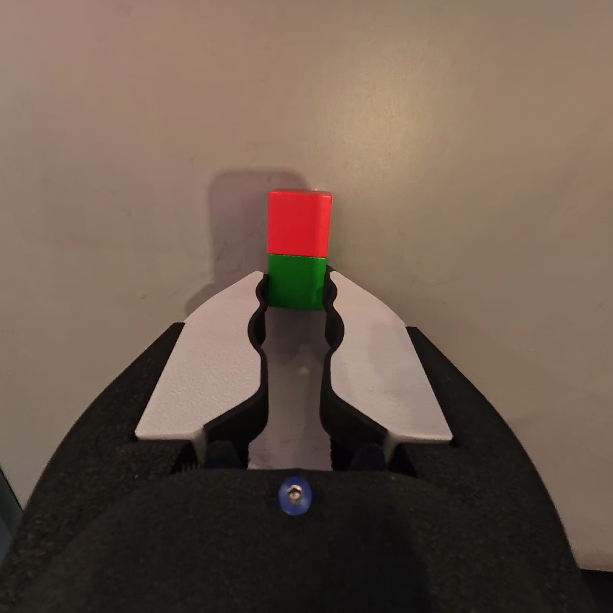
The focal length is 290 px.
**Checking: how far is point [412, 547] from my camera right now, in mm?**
About 46mm

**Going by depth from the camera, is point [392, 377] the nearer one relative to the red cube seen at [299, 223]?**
Yes

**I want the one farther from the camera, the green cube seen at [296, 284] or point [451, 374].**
The green cube seen at [296, 284]

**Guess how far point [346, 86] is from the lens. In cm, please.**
About 11.6cm

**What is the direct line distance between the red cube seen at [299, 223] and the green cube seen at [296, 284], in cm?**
About 2.7cm

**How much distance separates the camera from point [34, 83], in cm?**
About 11.8cm

